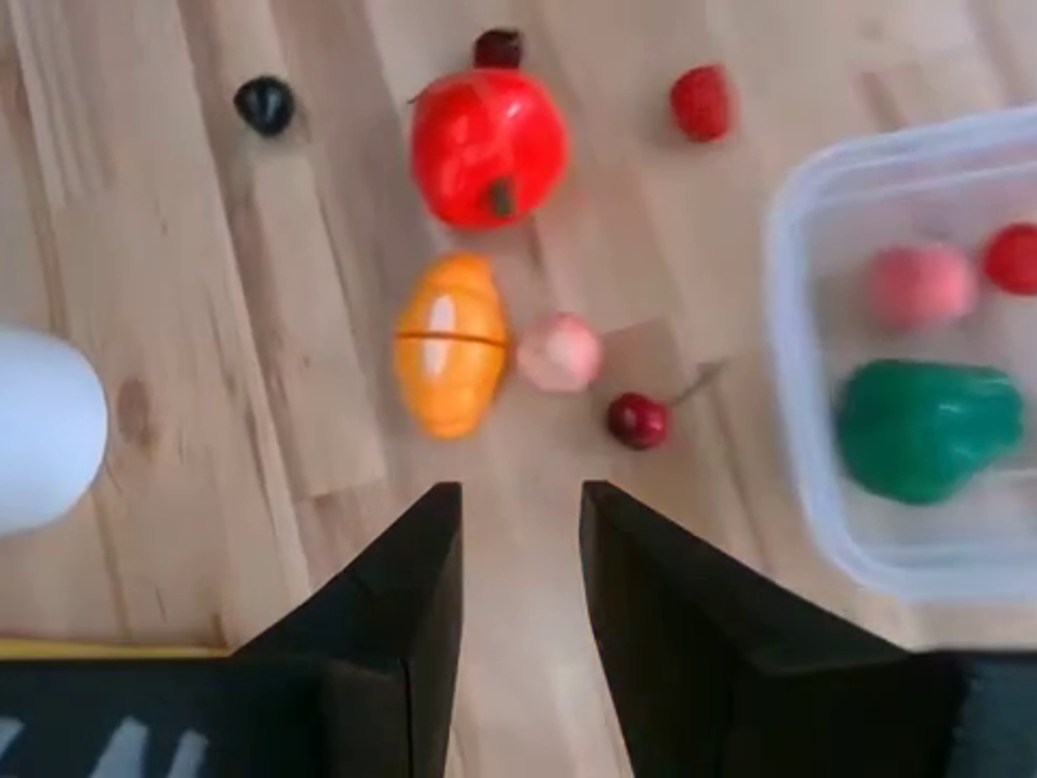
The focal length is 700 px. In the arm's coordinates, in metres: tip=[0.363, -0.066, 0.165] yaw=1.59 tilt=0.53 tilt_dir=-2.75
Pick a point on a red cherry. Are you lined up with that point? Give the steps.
Red cherry: at (638, 418)
Where the gripper would land: (584, 493)
Error right in the image ≈ 0.021 m
Error up in the image ≈ 0.028 m
Image right, in the arm's axes = (cos(yaw), sin(yaw)) = (cos(1.59), sin(1.59)) = (-0.019, 1.000)
Image up, in the arm's axes = (-sin(yaw), cos(yaw)) = (-1.000, -0.019)
Move = error right × image right + error up × image up = 0.021 × (-0.019, 1.000) + 0.028 × (-1.000, -0.019) = (-0.028, 0.020) m
Target = tip + move = (0.363, -0.066) + (-0.028, 0.020) = (0.335, -0.046) m
Length of the move = √((-0.028)² + 0.020²) = 0.034 m
Lined up (within 0.02 m)? 0.034 ≥ 0.02, so no
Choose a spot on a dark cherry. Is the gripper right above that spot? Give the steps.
Dark cherry: at (264, 98)
Where the gripper would land: (584, 493)
Error right in the image ≈ -0.129 m
Error up in the image ≈ 0.167 m
Image right, in the arm's axes = (cos(yaw), sin(yaw)) = (cos(1.59), sin(1.59)) = (-0.019, 1.000)
Image up, in the arm's axes = (-sin(yaw), cos(yaw)) = (-1.000, -0.019)
Move = error right × image right + error up × image up = -0.129 × (-0.019, 1.000) + 0.167 × (-1.000, -0.019) = (-0.165, -0.132) m
Target = tip + move = (0.363, -0.066) + (-0.165, -0.132) = (0.198, -0.198) m
Length of the move = √((-0.165)² + (-0.132)²) = 0.211 m
Lined up (within 0.02 m)? 0.211 ≥ 0.02, so no
